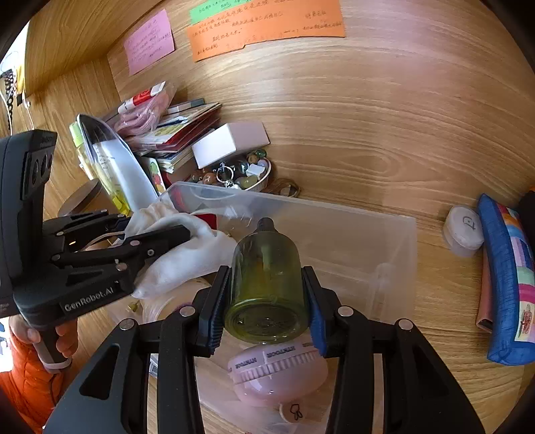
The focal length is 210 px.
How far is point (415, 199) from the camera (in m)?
0.22
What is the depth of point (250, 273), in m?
0.10
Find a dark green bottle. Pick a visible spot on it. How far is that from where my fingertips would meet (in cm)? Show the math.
Where the fingertips would meet: at (265, 279), depth ≈ 12.9 cm
Dark green bottle: at (266, 311), depth ≈ 8.5 cm
Forward = object depth − fingertip depth = 8.5 − 12.9 = -4.4 cm
Right of the fingertips ≈ 0.0 cm
Down from the fingertips ≈ 0.3 cm
Total distance = √(forward² + right² + down²) = √((-4.4)² + 0.0² + 0.3²) = 4.4 cm
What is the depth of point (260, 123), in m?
0.25
